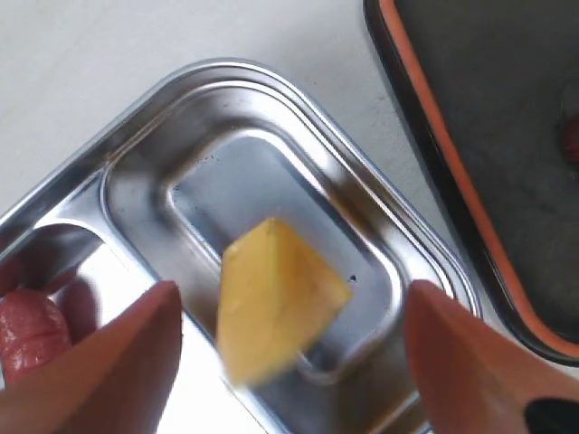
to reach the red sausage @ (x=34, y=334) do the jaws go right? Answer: no
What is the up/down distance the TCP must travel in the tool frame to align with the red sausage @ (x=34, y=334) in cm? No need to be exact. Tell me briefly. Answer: Roughly 5 cm down.
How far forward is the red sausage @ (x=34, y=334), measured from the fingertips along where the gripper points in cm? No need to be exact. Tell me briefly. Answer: 6 cm forward.
